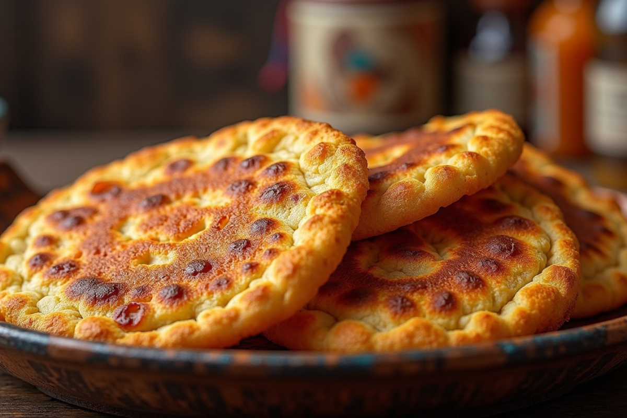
Distance of the flatbread at (x=448, y=280) from the lens?
446 millimeters
